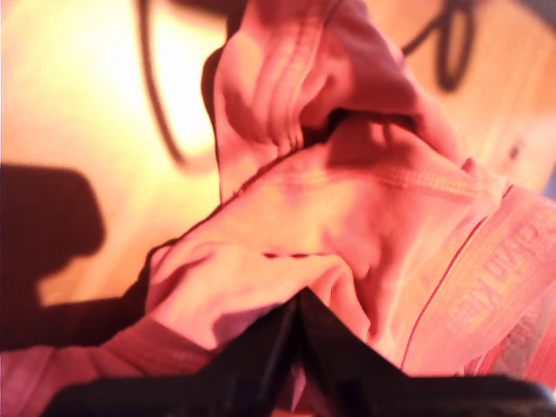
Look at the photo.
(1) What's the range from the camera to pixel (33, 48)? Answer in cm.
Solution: 10.0 centimeters from the camera.
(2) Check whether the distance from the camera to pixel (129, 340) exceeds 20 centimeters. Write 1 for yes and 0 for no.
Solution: 0
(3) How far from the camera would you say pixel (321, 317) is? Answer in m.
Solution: Roughly 0.106 meters from the viewpoint.
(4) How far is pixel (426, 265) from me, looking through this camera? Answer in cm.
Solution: It's roughly 14.0 centimeters from the lens.
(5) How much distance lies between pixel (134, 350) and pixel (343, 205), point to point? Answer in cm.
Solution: 7.3 centimeters
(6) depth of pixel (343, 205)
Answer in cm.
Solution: I'd estimate 12.5 centimeters.
